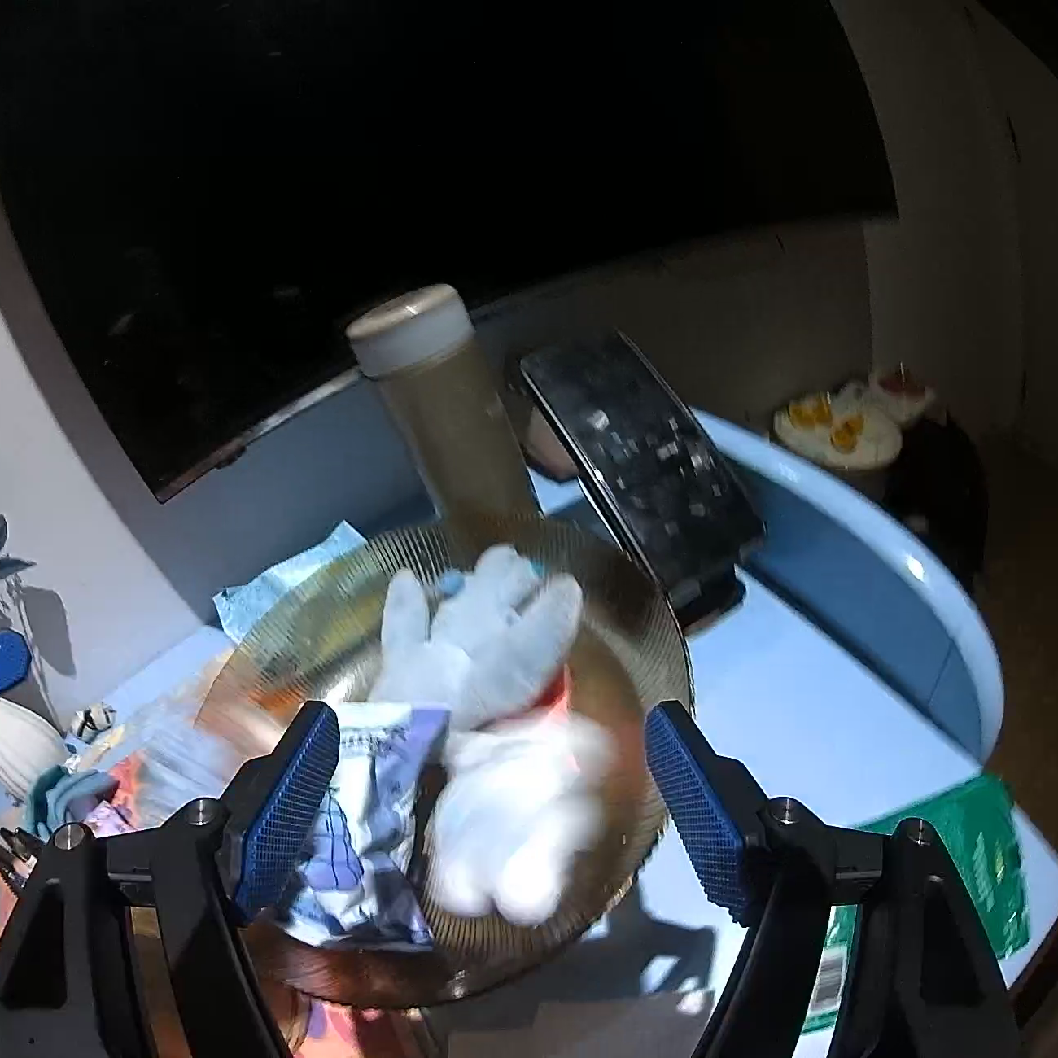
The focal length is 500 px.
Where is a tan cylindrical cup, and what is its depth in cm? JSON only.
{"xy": [417, 347], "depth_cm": 24.6}
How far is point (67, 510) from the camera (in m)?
0.347
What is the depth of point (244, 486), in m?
0.422
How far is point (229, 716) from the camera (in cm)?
27.1
